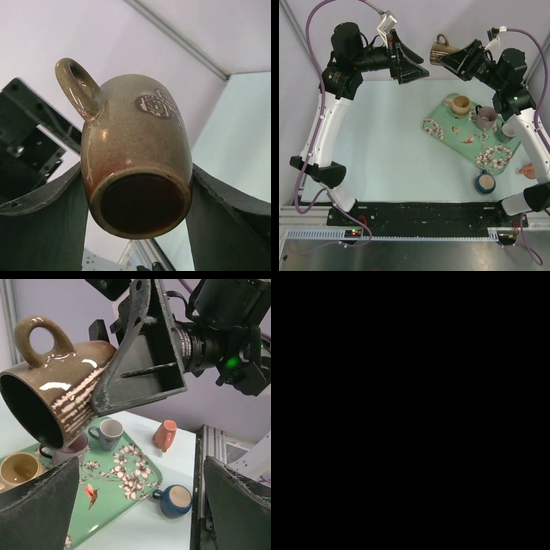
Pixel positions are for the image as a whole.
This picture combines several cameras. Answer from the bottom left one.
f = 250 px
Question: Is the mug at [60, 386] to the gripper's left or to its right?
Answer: left

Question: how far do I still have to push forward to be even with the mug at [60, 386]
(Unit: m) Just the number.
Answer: 0.045

